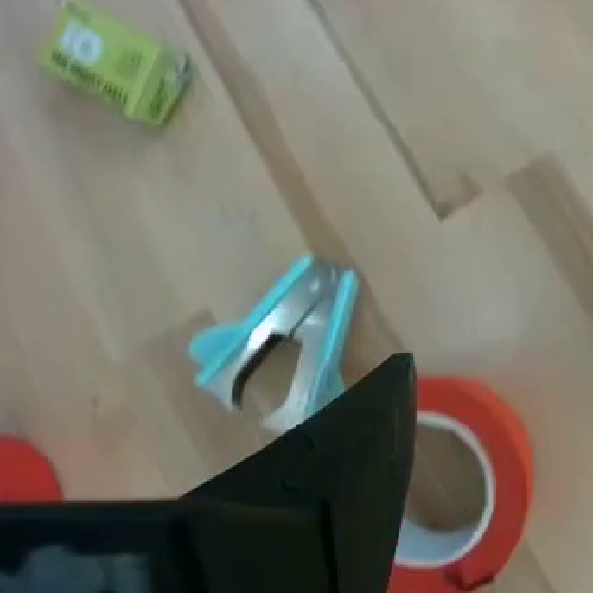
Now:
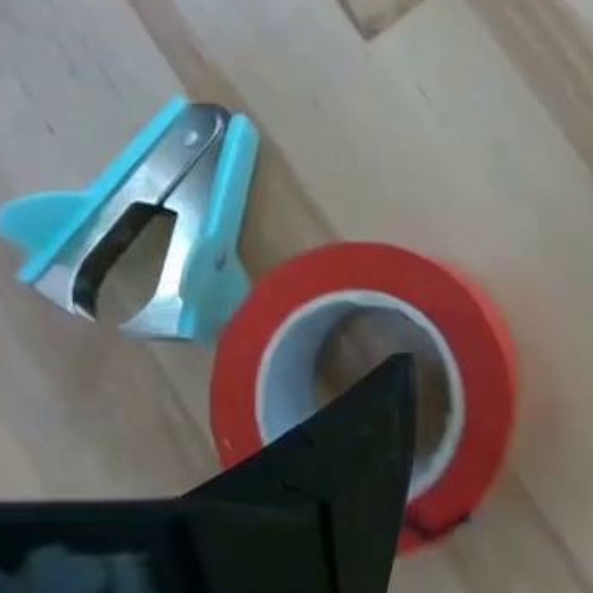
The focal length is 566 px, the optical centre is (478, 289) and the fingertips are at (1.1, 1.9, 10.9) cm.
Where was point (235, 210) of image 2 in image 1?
[341, 338]
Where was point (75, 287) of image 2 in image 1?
[233, 390]
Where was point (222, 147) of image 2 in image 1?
[336, 292]
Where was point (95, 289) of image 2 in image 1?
[240, 393]
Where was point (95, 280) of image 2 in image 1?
[241, 386]
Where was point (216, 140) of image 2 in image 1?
[332, 287]
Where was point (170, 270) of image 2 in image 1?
[296, 385]
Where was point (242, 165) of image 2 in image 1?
[348, 305]
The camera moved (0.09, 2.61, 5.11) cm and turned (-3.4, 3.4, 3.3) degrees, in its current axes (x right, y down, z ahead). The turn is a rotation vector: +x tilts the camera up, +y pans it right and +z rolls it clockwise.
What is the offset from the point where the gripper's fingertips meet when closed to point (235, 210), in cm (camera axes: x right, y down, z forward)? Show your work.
In image 1: (341, 338)
Lens distortion: small
Without the rotation = (341, 338) rotated by (3.4, -3.4, -3.3) degrees = (308, 314)
Parallax in y = 314 − 210 = 104 px
Pixels from centre = 314 − 289 = 25 px
Depth = (focal length × move down − pixels from centre × move ahead) ÷ parallax = (566 × 2.61 − 25 × 5.11) ÷ 104 = (1477.26 − 127.75) ÷ 104 = 1349.51 ÷ 104 = 13.0 cm
Right of the camera = (x − centre x) × depth ÷ focal length = (235 − 478) × 13.0 ÷ 566 = -5.6 cm
Down from the camera = (y − centre y) × depth ÷ focal length = (210 − 289) × 13.0 ÷ 566 = -1.8 cm
Offset = (right, down, depth) − fingertips = (-5.6, -1.8, 13.0) − (1.1, 1.9, 10.9) = (-6.7, -3.7, 2.1) cm
If I closed now, would that point be between the fingertips? no
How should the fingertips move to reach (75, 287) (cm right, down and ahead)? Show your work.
In image 1: (233, 390)
Lens distortion: small
Without the rotation = (233, 390) rotated by (3.4, -3.4, -3.3) degrees = (200, 373)
Parallax in x = 200 − 75 = 125 px
Pixels from centre = 200 − 478 = -278 px
Depth = (focal length × move right − pixels from centre × move ahead) ÷ parallax = (566 × 0.09 − (-278) × 5.11) ÷ 125 = (50.94 − (-1420.58)) ÷ 125 = 1471.52 ÷ 125 = 11.8 cm
Right of the camera = (x − centre x) × depth ÷ focal length = (75 − 478) × 11.8 ÷ 566 = -8.4 cm
Down from the camera = (y − centre y) × depth ÷ focal length = (287 − 289) × 11.8 ÷ 566 = 0.0 cm
Offset = (right, down, depth) − fingertips = (-8.4, 0.0, 11.8) − (1.1, 1.9, 10.9) = (-9.5, -1.9, 0.9) cm
If I closed now, would that point be between the fingertips? no
